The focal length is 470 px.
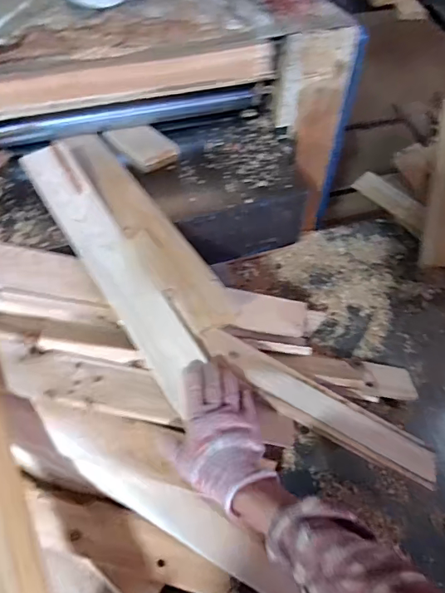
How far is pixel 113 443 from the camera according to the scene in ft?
2.017

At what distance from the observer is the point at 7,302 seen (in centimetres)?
63.7

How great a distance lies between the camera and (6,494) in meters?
0.502

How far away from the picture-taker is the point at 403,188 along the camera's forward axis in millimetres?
1065

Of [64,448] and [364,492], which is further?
[364,492]

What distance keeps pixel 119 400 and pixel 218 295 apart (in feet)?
0.631

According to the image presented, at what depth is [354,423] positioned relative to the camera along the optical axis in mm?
676

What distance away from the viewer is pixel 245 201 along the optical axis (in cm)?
74.4

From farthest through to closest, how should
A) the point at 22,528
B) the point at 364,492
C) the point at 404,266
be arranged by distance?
the point at 404,266, the point at 364,492, the point at 22,528

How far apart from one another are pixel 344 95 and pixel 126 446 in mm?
688

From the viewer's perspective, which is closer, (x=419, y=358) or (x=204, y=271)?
(x=204, y=271)

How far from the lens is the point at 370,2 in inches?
45.89

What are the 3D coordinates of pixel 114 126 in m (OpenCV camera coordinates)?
(-0.190, -0.300, 0.831)

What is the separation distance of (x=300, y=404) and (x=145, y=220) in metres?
0.347

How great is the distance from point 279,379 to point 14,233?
442 millimetres

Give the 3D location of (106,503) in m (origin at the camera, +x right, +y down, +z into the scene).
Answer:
(-0.153, 0.274, 0.622)

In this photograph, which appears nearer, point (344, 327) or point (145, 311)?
point (145, 311)

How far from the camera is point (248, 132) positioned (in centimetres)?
87.4

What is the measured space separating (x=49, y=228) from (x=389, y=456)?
0.592m

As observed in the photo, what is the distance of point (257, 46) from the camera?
0.741 metres

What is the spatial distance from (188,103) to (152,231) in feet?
1.003

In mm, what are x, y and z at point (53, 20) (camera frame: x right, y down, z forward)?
(-233, -381, 650)

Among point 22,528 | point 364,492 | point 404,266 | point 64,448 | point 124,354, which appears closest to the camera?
point 22,528
